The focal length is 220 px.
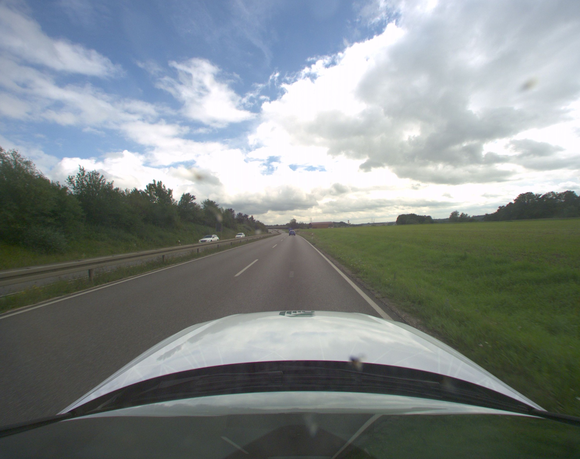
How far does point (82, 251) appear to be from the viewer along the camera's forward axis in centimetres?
2042

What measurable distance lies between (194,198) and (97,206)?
30.2m

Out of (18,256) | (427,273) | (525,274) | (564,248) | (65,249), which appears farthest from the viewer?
(65,249)

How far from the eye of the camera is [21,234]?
18.5 metres

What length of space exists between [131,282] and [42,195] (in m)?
19.4

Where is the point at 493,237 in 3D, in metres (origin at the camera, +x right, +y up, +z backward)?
(14.23, -0.69, -15.47)

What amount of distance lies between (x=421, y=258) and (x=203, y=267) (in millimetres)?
9757

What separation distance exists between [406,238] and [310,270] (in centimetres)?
1427

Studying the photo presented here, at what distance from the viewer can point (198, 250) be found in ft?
49.9

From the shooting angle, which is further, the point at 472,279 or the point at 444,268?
the point at 444,268

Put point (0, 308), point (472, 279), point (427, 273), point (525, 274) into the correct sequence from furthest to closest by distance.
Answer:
point (427, 273) → point (472, 279) → point (525, 274) → point (0, 308)

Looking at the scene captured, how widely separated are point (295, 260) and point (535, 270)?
7993mm

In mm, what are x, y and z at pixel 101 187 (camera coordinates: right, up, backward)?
(-24215, 5003, -27239)

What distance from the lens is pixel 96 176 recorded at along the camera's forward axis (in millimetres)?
26906

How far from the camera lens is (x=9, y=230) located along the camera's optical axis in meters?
16.1

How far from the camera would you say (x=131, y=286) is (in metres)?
6.33

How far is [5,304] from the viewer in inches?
196

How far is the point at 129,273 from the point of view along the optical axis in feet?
27.7

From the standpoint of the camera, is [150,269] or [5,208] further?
[5,208]

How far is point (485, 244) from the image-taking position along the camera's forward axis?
1140cm

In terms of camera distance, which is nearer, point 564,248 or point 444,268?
point 444,268

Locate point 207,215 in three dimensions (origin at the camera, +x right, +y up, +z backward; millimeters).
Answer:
(-27225, 4009, -68038)

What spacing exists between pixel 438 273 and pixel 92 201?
3497 centimetres
